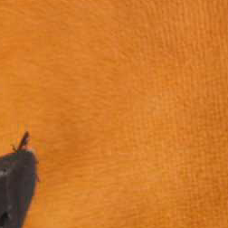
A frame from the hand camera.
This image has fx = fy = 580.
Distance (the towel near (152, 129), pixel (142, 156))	0.4 inches
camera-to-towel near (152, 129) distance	8.4 inches
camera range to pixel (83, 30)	8.5 inches
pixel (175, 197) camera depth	8.4 inches
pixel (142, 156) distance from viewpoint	8.5 inches
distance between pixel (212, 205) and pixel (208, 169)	0.5 inches
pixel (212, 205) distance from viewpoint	8.3 inches
